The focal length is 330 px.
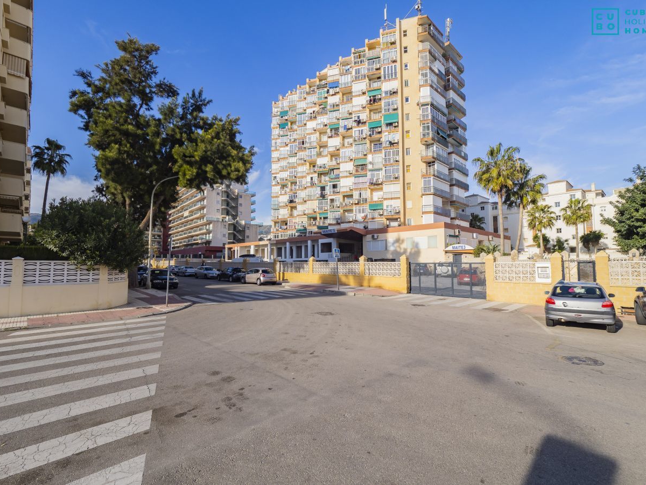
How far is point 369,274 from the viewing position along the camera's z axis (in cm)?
2789

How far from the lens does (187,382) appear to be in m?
5.42

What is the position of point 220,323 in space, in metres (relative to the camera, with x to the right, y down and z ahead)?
(-3.49, 2.76, 11.21)

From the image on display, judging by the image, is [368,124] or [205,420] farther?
[368,124]

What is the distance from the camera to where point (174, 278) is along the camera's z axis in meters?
27.1

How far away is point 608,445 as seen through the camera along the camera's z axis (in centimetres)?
360

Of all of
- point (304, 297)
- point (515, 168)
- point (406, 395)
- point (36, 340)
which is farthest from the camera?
point (515, 168)

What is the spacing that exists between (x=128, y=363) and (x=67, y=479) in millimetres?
3843

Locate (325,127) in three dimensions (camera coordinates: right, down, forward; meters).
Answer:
(0.51, -20.93, 60.22)

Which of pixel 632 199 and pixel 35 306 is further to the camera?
pixel 632 199

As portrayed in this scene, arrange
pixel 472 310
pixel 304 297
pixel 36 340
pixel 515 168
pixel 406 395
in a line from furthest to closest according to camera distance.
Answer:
pixel 515 168
pixel 304 297
pixel 472 310
pixel 36 340
pixel 406 395

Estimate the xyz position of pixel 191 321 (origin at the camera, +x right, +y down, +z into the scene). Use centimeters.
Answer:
(-466, 281, 1163)

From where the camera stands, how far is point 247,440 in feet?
11.9

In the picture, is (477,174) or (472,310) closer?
(472,310)

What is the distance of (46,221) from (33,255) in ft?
5.11

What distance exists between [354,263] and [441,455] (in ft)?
86.1

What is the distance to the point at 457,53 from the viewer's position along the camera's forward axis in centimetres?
5527

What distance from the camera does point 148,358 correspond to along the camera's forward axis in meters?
6.79

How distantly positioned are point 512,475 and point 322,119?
6289 centimetres

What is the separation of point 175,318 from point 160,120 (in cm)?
1623

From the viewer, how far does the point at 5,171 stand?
2355 cm

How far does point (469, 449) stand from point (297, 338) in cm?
578

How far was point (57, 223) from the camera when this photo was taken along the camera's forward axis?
1328 cm
